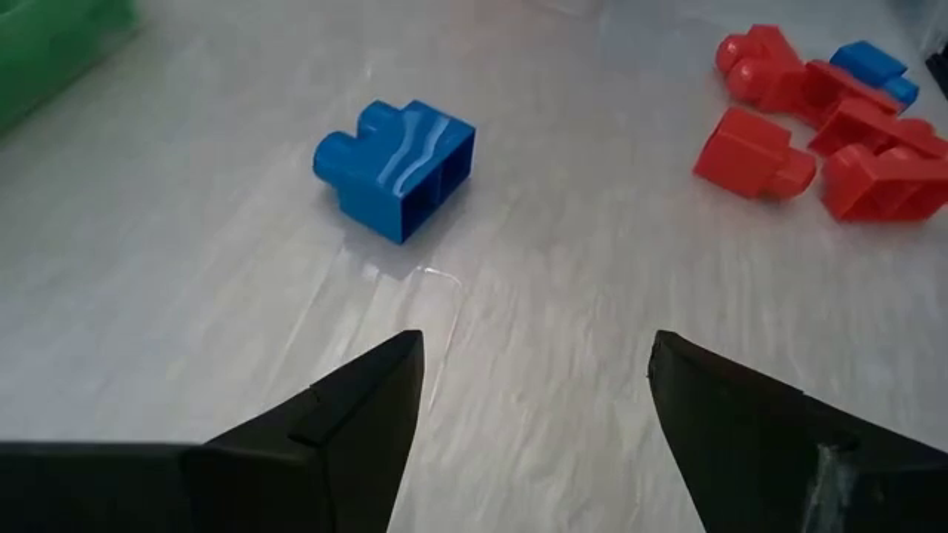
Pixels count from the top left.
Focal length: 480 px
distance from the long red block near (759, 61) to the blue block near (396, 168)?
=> roughly 266 millimeters
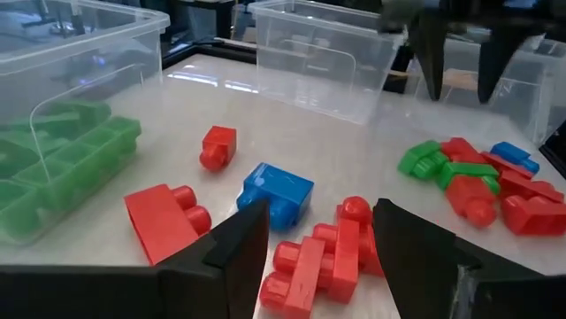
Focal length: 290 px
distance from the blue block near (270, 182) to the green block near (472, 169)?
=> roughly 250 millimeters
